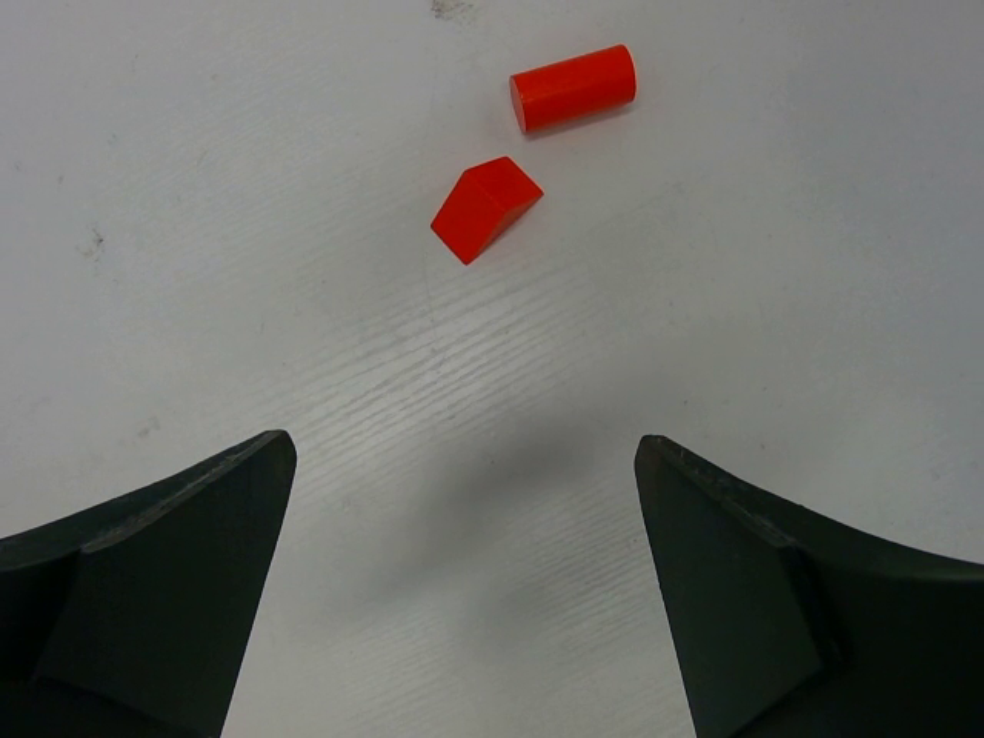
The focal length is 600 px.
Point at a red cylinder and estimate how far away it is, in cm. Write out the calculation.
Position in the image: (592, 83)
Edges: (513, 106), (634, 71)
Apparent span = sqrt((634 - 513)**2 + (106 - 71)**2) = 126 px
Real span ~ 5.2 cm
Depth = focal length * real span / apparent span = 600 * 5.2 / 126 = 24.8 cm
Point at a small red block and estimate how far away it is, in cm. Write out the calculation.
Position in the image: (494, 192)
Edges: (443, 239), (518, 169)
Apparent span = sqrt((518 - 443)**2 + (239 - 169)**2) = 103 px
Real span ~ 4.4 cm
Depth = focal length * real span / apparent span = 600 * 4.4 / 103 = 25.6 cm
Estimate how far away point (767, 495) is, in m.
0.101
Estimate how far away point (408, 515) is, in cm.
26.3
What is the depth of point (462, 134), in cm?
27.1
